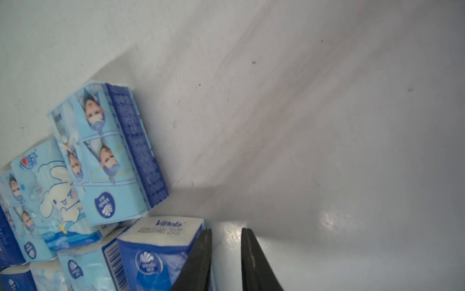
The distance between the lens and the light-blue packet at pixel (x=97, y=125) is 88 mm.
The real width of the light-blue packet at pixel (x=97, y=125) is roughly 52 mm.
